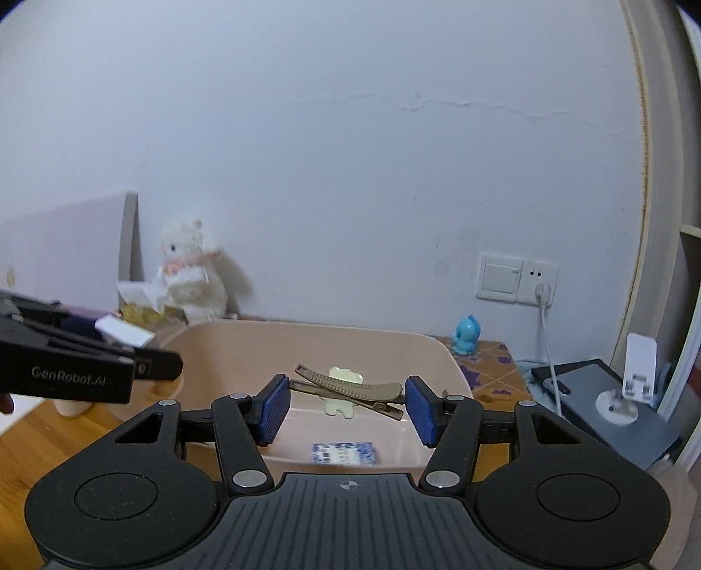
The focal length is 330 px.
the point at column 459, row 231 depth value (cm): 57.5
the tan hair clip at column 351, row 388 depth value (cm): 14.0
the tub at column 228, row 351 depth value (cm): 37.7
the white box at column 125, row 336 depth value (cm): 15.9
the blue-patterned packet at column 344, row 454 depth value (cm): 30.5
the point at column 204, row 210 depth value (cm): 63.3
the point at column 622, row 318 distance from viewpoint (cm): 56.6
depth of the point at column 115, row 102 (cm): 56.1
